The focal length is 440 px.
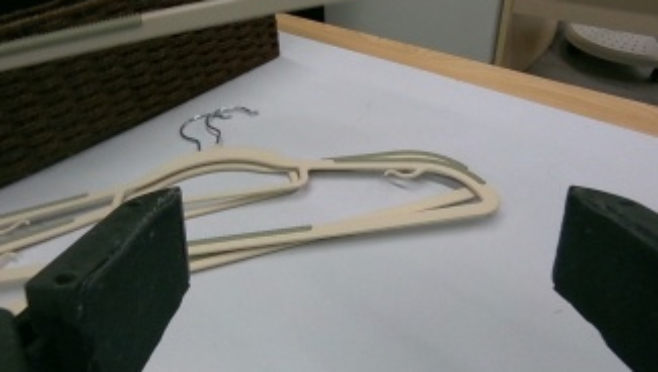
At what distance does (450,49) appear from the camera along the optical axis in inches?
61.02

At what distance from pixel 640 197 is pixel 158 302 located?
1.150ft

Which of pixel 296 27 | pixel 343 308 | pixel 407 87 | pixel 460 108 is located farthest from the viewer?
pixel 296 27

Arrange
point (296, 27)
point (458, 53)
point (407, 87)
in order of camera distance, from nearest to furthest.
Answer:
point (407, 87), point (296, 27), point (458, 53)

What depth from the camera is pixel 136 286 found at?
0.07 metres

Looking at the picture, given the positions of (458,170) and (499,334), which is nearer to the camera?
(499,334)

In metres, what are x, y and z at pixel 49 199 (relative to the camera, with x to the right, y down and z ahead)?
(-0.234, 0.011, 0.369)

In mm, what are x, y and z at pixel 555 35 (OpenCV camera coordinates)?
(998, -665, 1909)

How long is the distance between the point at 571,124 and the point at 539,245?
6.43 inches

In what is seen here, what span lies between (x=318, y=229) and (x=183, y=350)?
0.12 m

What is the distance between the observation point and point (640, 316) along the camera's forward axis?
7.5 centimetres

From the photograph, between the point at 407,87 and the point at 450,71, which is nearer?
the point at 407,87

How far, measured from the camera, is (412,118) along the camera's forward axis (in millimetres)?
421

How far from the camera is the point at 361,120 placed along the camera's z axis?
0.43 m

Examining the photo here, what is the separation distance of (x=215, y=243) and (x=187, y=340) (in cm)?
7.4

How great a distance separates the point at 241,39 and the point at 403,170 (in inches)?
10.31

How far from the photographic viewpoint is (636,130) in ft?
1.33

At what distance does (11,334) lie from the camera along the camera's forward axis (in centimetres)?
5.8

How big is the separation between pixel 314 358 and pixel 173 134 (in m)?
0.28

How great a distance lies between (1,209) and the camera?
14.25 inches

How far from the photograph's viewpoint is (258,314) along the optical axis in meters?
0.27

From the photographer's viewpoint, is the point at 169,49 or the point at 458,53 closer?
the point at 169,49

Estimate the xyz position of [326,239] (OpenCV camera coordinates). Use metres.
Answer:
(-0.001, 0.037, 0.309)
